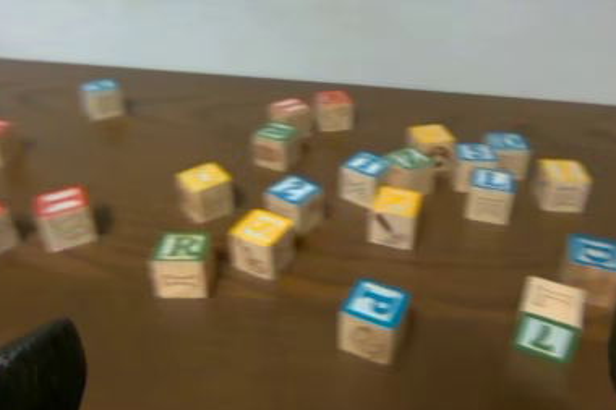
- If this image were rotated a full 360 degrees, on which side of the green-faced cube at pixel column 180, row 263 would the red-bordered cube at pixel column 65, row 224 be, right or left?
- Left.
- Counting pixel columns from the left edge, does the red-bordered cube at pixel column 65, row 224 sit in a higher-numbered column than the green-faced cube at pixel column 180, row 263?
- No.
